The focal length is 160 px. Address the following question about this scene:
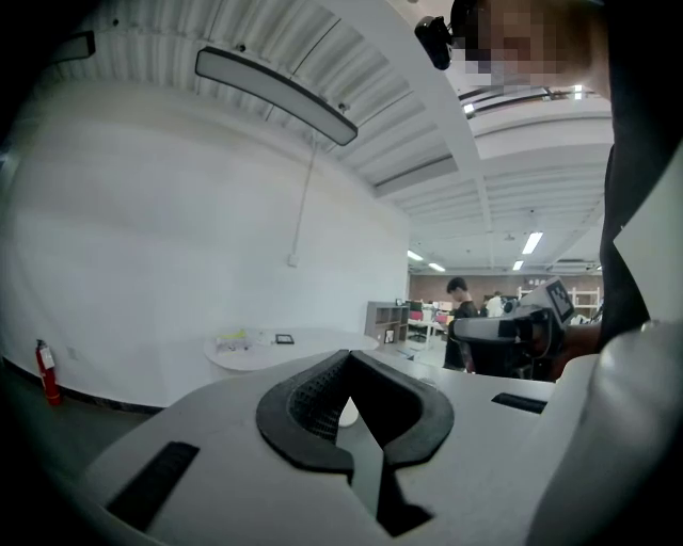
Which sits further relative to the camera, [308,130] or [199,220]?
[308,130]

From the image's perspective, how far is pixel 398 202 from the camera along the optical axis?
2276 mm

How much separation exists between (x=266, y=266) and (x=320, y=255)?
515mm

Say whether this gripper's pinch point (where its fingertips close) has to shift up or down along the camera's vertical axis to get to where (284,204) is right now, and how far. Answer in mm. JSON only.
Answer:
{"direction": "up", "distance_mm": 650}

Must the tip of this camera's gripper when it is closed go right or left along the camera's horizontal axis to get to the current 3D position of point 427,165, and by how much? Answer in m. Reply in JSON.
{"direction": "right", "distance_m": 0.885}

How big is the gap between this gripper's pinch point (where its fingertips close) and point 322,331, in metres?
1.353

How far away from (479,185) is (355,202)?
142.6 centimetres

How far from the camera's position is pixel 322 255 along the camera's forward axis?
1532 millimetres

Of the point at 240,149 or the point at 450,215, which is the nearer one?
the point at 240,149

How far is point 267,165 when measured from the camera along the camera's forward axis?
1189 mm

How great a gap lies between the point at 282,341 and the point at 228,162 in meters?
1.442

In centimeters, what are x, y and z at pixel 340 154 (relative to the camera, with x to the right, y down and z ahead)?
(-4.9, -134.1, 158.5)

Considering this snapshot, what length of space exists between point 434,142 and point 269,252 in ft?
5.956

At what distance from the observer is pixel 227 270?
102.3 centimetres

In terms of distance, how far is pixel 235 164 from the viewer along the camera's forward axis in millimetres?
1021

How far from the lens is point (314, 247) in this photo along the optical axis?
1.480m

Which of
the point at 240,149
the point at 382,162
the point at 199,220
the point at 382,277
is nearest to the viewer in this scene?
the point at 199,220

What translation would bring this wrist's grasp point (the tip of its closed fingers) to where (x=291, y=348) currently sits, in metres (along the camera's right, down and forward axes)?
(-0.333, 0.409, 0.792)

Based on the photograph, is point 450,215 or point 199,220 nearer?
point 199,220

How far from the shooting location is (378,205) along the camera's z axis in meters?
2.076

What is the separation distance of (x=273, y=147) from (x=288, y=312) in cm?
152.6

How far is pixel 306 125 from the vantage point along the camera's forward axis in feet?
4.014

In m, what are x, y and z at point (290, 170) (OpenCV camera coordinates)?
(-0.512, -0.965, 1.327)

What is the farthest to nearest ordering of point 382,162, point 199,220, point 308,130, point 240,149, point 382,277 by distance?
point 382,277
point 382,162
point 308,130
point 240,149
point 199,220

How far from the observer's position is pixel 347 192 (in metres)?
1.747

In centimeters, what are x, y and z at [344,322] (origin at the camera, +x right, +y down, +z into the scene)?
(-1.2, 53.8, 167.7)

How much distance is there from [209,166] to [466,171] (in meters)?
2.237
